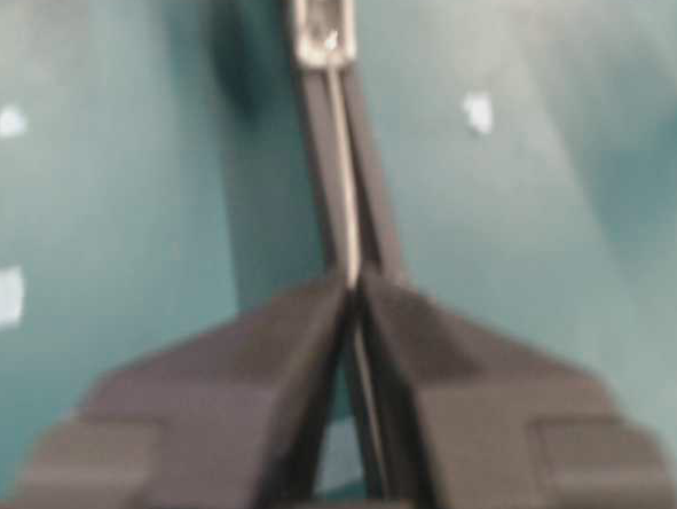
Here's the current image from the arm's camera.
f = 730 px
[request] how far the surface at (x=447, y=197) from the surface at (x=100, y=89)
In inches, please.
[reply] ~5 in
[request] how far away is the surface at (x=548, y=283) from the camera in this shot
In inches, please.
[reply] ~10 in
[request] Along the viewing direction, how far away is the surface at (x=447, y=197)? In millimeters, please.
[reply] ~273 mm
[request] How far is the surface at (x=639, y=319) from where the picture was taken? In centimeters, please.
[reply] ~26 cm
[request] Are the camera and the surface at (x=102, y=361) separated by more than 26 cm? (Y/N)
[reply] N
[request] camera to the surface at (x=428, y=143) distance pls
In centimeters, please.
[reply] ~28 cm
